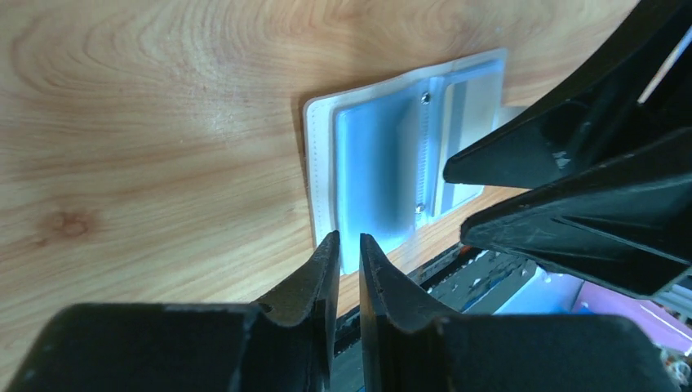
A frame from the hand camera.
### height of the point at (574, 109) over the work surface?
It's 7.2 cm up.

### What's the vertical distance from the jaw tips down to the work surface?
I'd estimate 3.4 cm.

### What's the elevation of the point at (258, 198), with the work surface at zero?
It's 0.0 cm up.

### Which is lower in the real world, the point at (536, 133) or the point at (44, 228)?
The point at (44, 228) is lower.

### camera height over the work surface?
The camera is at 13.0 cm.

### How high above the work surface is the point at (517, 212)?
It's 8.0 cm up.

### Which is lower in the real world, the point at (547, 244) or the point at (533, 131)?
The point at (533, 131) is lower.

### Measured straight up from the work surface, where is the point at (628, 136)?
It's 9.0 cm up.

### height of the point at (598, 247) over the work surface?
Its height is 10.4 cm.

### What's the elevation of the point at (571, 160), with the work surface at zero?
It's 7.4 cm up.

